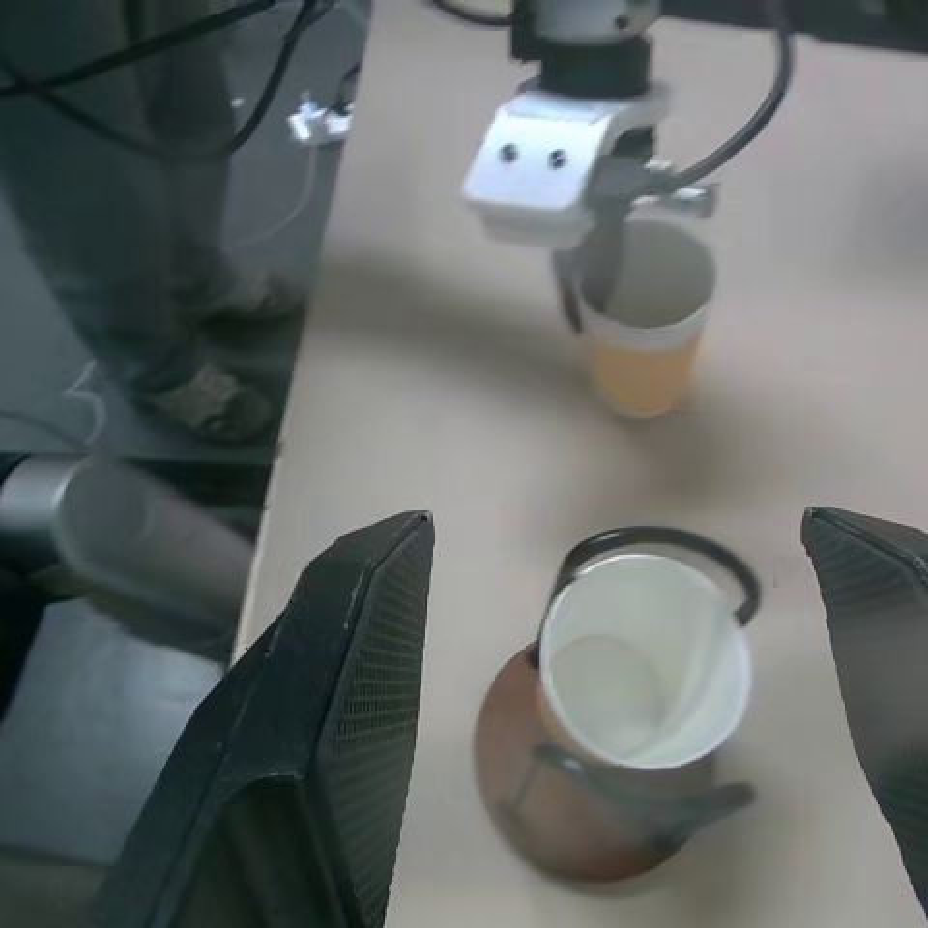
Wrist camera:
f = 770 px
Estimate the cup at x=640, y=333's real width, not how big it looks in the image. In millimetres, please. No need to be exact. Number only.
=> 57
Need the cup at x=640, y=333's length. In millimetres, please. No need to be exact. Number only.
=> 100
